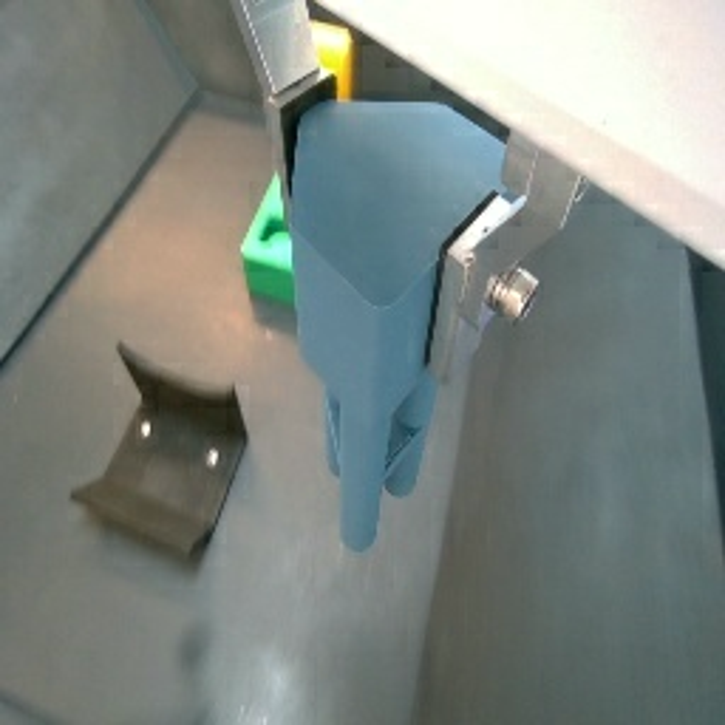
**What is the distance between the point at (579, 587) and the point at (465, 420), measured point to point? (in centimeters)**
Roughly 17.9 centimeters in a straight line.

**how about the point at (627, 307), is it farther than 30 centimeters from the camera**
Yes

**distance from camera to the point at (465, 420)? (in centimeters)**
The point at (465, 420) sits about 45.7 centimeters away.

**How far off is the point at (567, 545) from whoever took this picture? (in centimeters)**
Around 31.5 centimeters.

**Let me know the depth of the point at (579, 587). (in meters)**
Close to 0.295 meters.

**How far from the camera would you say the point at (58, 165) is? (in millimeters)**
It's roughly 552 millimeters from the lens.

